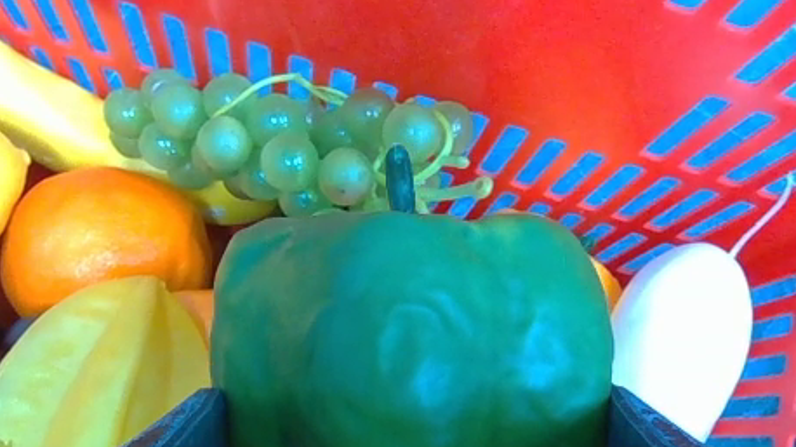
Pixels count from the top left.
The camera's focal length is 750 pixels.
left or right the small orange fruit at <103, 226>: left
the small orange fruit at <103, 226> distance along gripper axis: 4.2 inches
